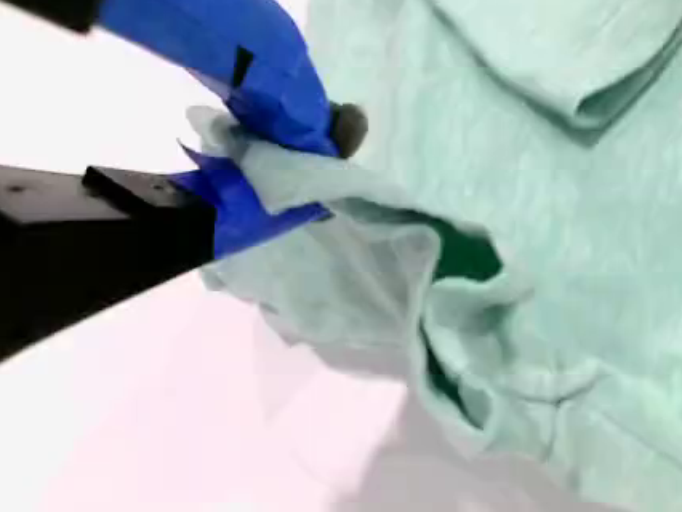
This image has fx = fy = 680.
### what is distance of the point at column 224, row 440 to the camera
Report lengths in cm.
18.5 centimetres.

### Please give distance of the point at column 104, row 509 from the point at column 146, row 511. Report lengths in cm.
1.9 centimetres.

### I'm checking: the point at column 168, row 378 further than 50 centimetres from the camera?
No.

